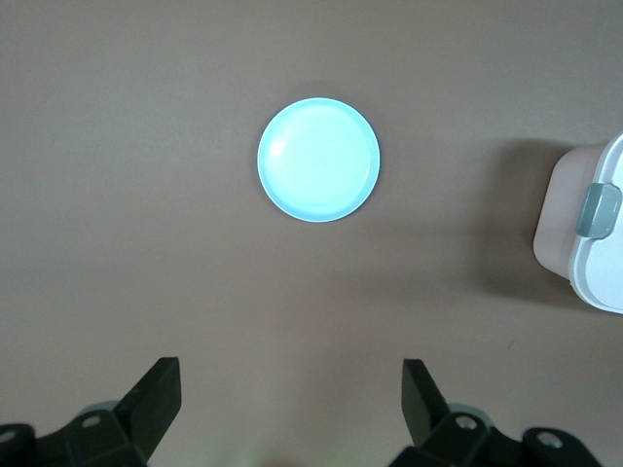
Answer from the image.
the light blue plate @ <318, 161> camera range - 23 inches
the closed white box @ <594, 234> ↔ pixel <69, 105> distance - 30 inches
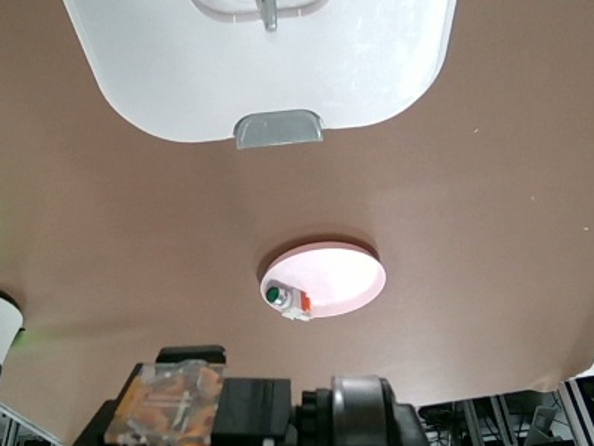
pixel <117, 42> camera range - 14 inches
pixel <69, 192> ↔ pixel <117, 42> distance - 14 inches
